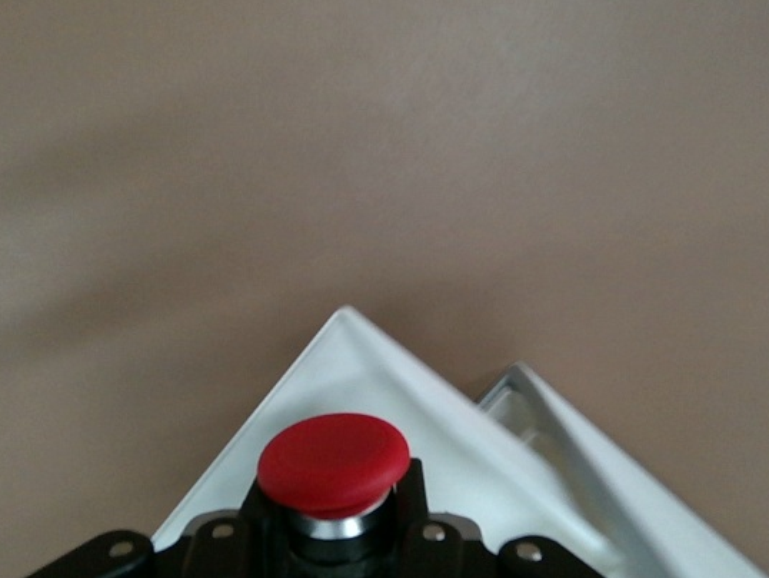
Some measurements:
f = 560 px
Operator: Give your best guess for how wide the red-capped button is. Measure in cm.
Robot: I'd say 3.8cm.
